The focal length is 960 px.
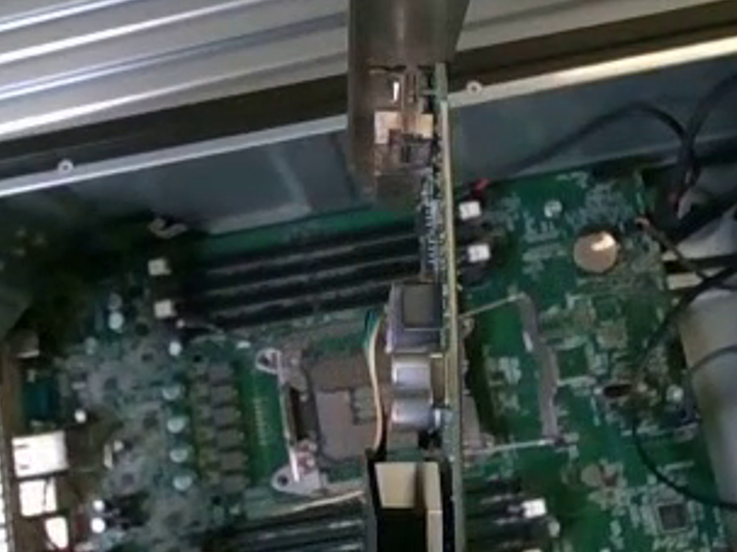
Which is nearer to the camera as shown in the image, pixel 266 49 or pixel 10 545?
pixel 10 545

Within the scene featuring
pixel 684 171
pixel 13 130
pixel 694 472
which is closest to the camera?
pixel 684 171

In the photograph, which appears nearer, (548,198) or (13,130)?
(548,198)

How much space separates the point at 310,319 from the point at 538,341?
10.6 centimetres

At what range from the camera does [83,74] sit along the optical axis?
1.646ft

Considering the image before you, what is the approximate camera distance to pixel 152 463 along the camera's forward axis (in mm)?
448

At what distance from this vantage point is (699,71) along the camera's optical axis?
32.3 centimetres

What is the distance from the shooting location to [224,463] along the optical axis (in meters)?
0.439

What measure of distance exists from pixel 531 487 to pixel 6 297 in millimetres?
242

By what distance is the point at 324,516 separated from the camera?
1.432ft

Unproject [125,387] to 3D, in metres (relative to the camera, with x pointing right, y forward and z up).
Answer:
(-0.116, 0.455, -0.053)

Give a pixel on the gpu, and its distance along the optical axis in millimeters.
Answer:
(419, 380), 145 millimeters

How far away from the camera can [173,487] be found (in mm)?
445

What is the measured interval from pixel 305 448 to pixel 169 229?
11.9cm

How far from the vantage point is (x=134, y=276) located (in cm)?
46.3

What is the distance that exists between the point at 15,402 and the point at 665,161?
322 millimetres

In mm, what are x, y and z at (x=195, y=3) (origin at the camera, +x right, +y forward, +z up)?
(-93, 505, 146)

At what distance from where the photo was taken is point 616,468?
0.432 m
